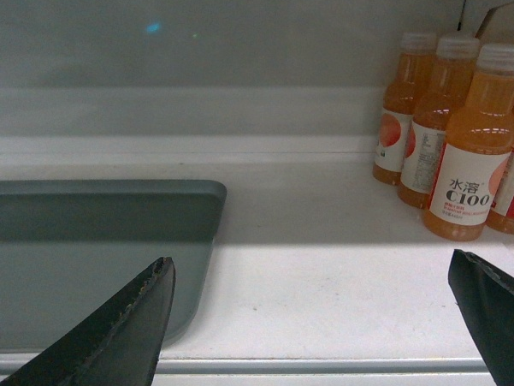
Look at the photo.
How far does the arm still need to advance before the fingertips are even with the tray at [79, 271] (m)?
about 0.161 meters
To aim at the tray at [79, 271], where should the TCP go, across and up or down (m)?
0.203 meters to the left, 0.162 meters down
